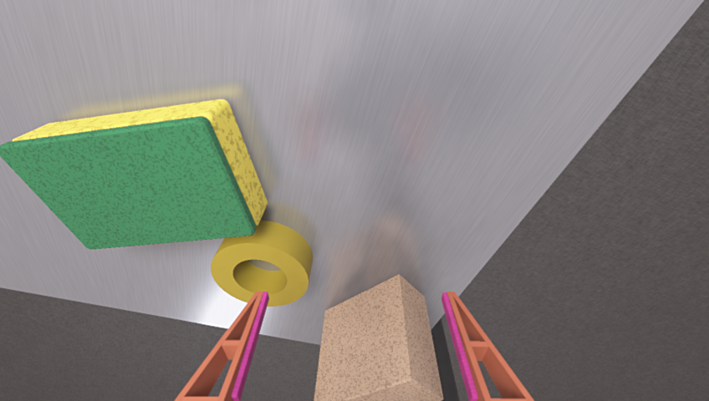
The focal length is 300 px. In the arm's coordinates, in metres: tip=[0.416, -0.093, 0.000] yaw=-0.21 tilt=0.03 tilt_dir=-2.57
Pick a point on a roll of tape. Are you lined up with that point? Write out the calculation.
Roll of tape: pixel (269, 248)
Where the gripper would land: (357, 211)
Error right in the picture ≈ -0.048 m
Error up in the picture ≈ -0.011 m
Picture right, in the arm's axes = (cos(yaw), sin(yaw)) = (cos(-0.21), sin(-0.21)) = (0.978, -0.208)
Picture up, in the arm's axes = (-sin(yaw), cos(yaw)) = (0.208, 0.978)
Move = error right × picture right + error up × picture up = -0.048 × (0.978, -0.208) + (-0.011) × (0.208, 0.978) = (-0.049, -0.001) m
Goal = tip + move = (0.416, -0.093) + (-0.049, -0.001) = (0.367, -0.094) m
Distance to move = √((-0.049)² + (-0.001)²) = 0.049 m
Lined up (within 0.02 m)? 0.049 ≥ 0.02, so no
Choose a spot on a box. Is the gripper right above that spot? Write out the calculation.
Box: pixel (379, 347)
Where the gripper would land: (357, 211)
Error right in the picture ≈ 0.013 m
Error up in the picture ≈ -0.064 m
Picture right, in the arm's axes = (cos(yaw), sin(yaw)) = (cos(-0.21), sin(-0.21)) = (0.978, -0.208)
Picture up, in the arm's axes = (-sin(yaw), cos(yaw)) = (0.208, 0.978)
Move = error right × picture right + error up × picture up = 0.013 × (0.978, -0.208) + (-0.064) × (0.208, 0.978) = (-0.001, -0.065) m
Goal = tip + move = (0.416, -0.093) + (-0.001, -0.065) = (0.415, -0.158) m
Distance to move = √((-0.001)² + (-0.065)²) = 0.065 m
Lined up (within 0.02 m)? 0.065 ≥ 0.02, so no
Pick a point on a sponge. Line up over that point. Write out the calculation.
Sponge: pixel (144, 175)
Where the gripper would land: (357, 211)
Error right in the picture ≈ -0.090 m
Error up in the picture ≈ 0.040 m
Picture right, in the arm's axes = (cos(yaw), sin(yaw)) = (cos(-0.21), sin(-0.21)) = (0.978, -0.208)
Picture up, in the arm's axes = (-sin(yaw), cos(yaw)) = (0.208, 0.978)
Move = error right × picture right + error up × picture up = -0.090 × (0.978, -0.208) + 0.040 × (0.208, 0.978) = (-0.080, 0.058) m
Goal = tip + move = (0.416, -0.093) + (-0.080, 0.058) = (0.336, -0.035) m
Distance to move = √((-0.080)² + 0.058²) = 0.099 m
Lined up already (within 0.02 m)? 0.099 ≥ 0.02, so no
